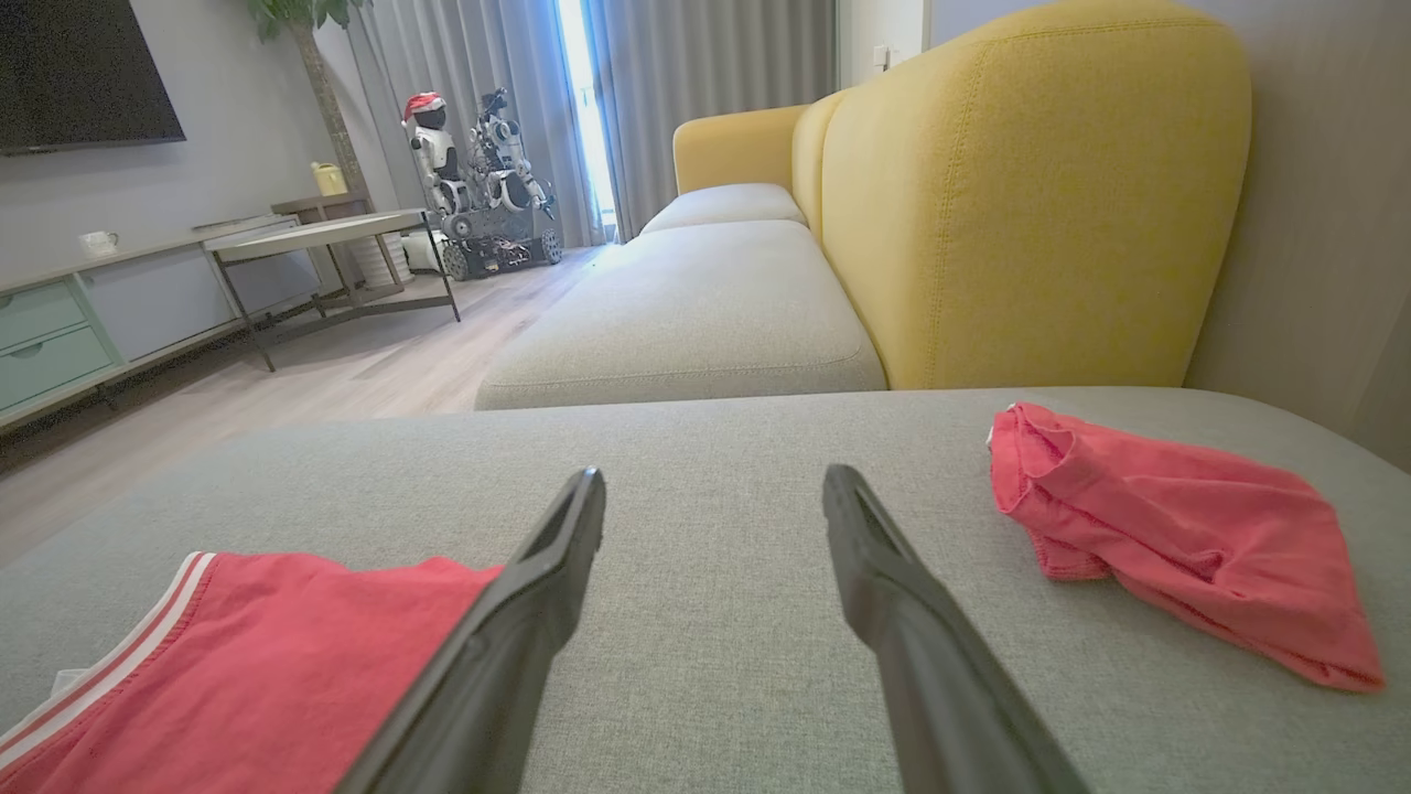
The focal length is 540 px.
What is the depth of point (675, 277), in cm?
99.6
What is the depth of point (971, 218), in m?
0.534
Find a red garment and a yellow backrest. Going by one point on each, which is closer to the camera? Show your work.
Red garment: pixel (1203, 525), depth ~ 22.7 cm
Yellow backrest: pixel (1036, 152), depth ~ 49.5 cm
Compare the depths: 22.7 < 49.5
Answer: red garment
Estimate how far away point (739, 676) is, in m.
0.243
